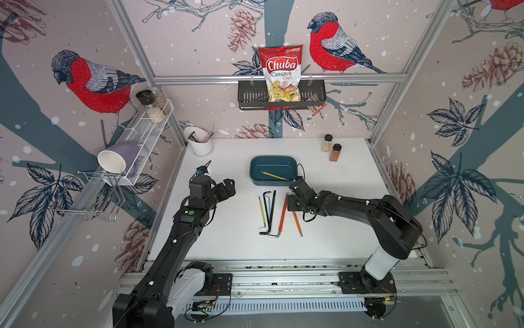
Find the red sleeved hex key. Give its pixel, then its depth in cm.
(282, 219), 91.3 cm
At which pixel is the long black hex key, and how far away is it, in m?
(274, 192), 1.003 m
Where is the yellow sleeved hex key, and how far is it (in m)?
(260, 168), 1.092 m
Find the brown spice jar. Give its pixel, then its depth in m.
(334, 157), 1.101 m
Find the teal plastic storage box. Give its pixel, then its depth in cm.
(263, 170), 109.8 cm
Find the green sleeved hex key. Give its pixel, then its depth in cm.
(261, 210), 94.7 cm
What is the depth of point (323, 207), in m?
0.647
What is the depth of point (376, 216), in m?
0.480
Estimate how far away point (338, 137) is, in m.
1.263
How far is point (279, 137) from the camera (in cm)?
125.7
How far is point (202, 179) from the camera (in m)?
0.622
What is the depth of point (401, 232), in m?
0.467
